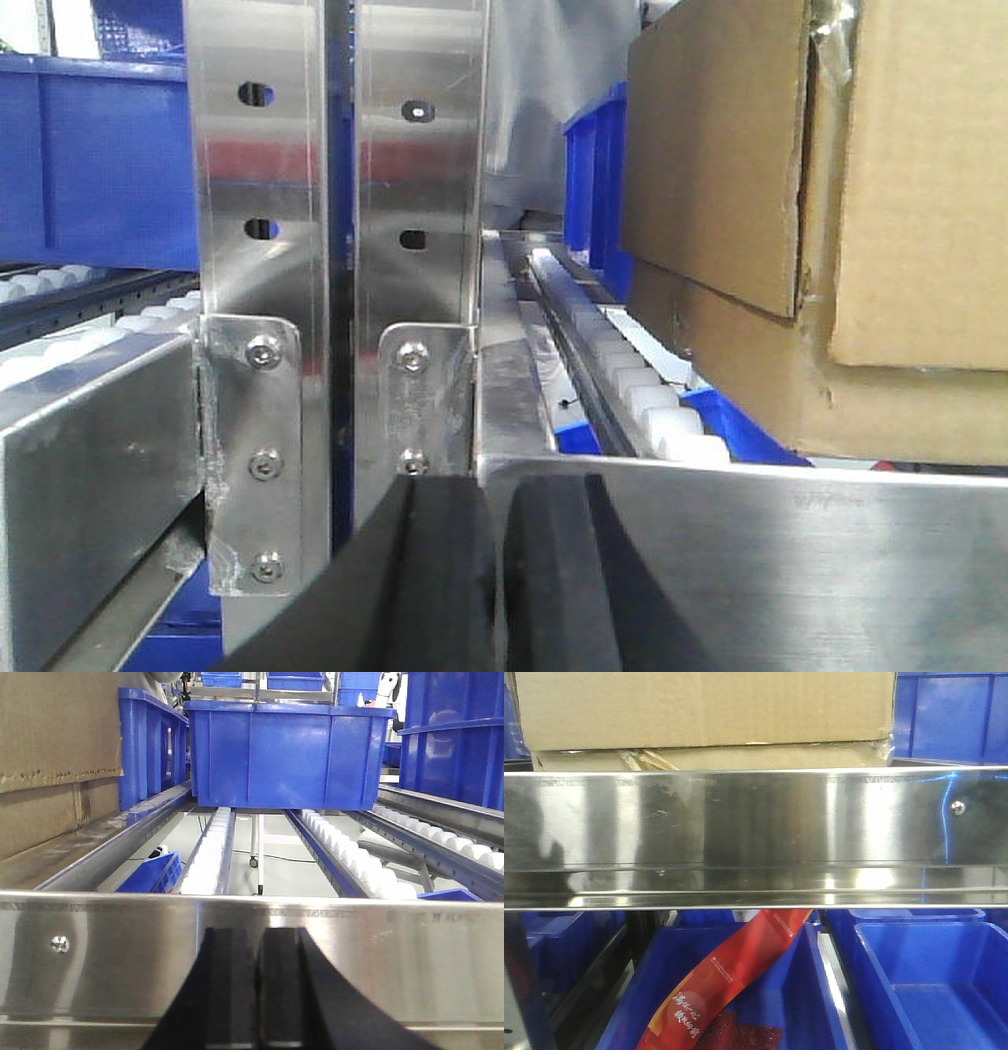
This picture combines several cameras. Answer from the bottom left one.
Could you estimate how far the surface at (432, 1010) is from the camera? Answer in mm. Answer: 214 millimeters, roughly.
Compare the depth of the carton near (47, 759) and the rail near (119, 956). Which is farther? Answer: The carton sits farther back.
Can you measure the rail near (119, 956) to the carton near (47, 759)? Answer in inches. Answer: Estimated: 9.1 inches.
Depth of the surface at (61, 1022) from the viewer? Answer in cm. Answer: The depth is 20.8 centimeters.
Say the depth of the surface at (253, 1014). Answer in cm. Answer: The depth is 7.7 centimeters.
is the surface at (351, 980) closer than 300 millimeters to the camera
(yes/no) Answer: Yes.
